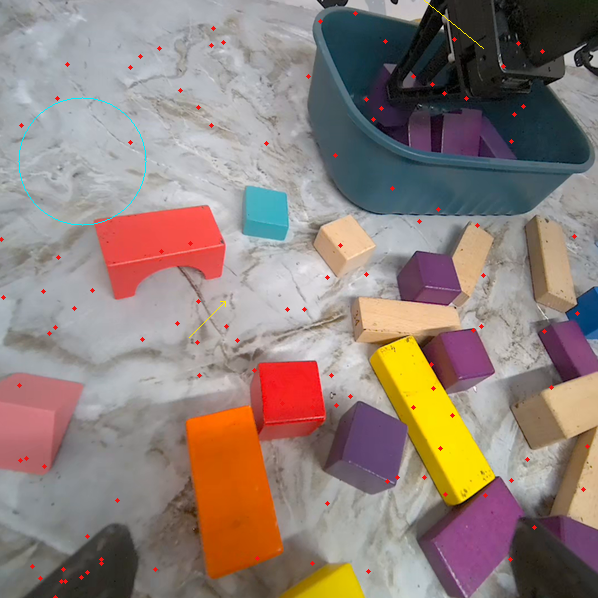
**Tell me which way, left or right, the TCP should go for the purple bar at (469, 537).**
Right.

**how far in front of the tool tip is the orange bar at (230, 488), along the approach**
4.6 cm or so.

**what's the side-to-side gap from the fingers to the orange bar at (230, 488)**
Close to 3.8 cm left.

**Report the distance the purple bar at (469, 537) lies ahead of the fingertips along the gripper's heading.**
6.1 cm or so.

